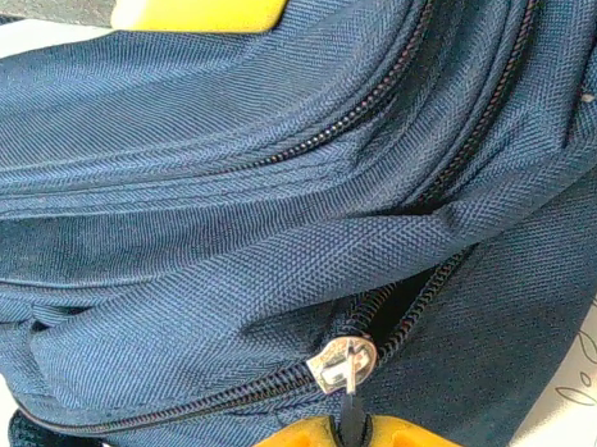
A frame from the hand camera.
What is the depth value of point <210, 201>?
a. 5 inches b. 7 inches
a
What is the depth value of point <440, 210>?
a. 2 inches b. 4 inches
b
What is the depth value of point <492, 215>?
a. 2 inches b. 4 inches c. 6 inches
b
What is the depth value of point <279, 287>?
a. 6 inches b. 4 inches
b
What is the depth value of point <359, 286>? No need to be exact.
4 inches
What is the depth value of point <242, 316>?
a. 10 inches b. 2 inches c. 6 inches d. 4 inches
d
